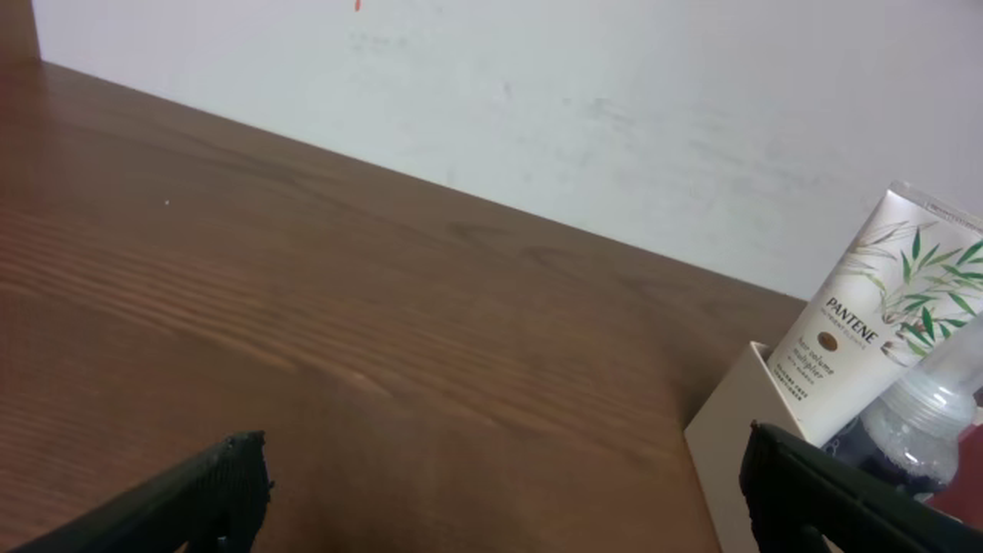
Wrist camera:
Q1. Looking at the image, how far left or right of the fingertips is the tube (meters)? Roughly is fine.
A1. 0.20 metres to the right

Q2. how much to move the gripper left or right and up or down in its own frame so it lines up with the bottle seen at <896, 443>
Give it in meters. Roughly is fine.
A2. 0.21 metres to the right and 0.12 metres down

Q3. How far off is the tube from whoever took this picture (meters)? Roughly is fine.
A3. 0.24 metres

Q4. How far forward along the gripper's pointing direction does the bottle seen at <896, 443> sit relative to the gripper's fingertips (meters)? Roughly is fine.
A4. 0.13 metres

